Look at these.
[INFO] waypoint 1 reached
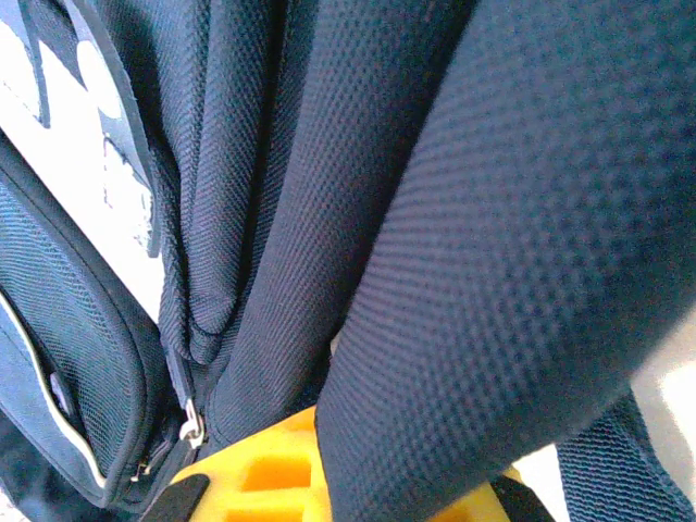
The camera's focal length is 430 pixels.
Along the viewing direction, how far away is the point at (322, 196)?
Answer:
65 millimeters
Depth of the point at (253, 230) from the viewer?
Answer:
96 millimeters
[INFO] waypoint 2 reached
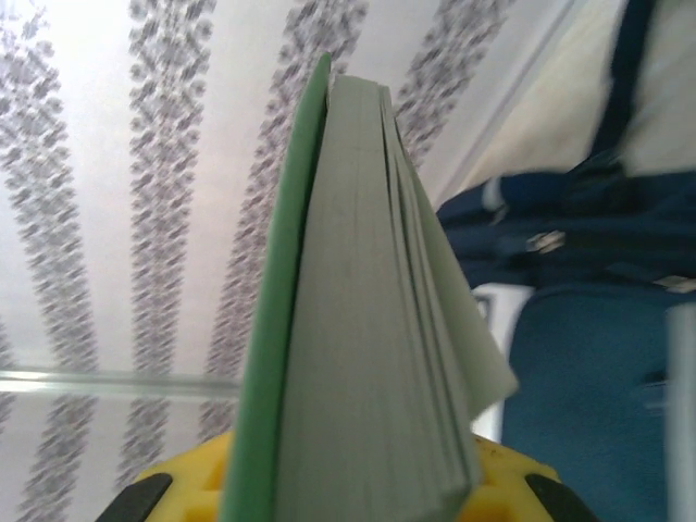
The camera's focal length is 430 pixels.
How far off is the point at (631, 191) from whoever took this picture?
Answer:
223 millimeters
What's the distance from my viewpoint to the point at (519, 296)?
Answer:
267 millimeters
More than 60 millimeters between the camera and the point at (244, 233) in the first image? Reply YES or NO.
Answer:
YES
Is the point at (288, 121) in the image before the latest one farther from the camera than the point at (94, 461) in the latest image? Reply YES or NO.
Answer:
NO
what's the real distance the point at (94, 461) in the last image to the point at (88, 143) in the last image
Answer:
600 millimeters
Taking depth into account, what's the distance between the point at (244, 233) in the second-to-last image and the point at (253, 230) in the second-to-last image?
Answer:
2 millimeters
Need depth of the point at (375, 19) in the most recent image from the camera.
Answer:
402 millimeters
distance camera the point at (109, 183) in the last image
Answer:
513 millimeters
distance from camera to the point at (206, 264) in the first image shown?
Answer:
100 millimeters
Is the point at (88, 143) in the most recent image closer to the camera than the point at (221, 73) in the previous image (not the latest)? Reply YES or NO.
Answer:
NO
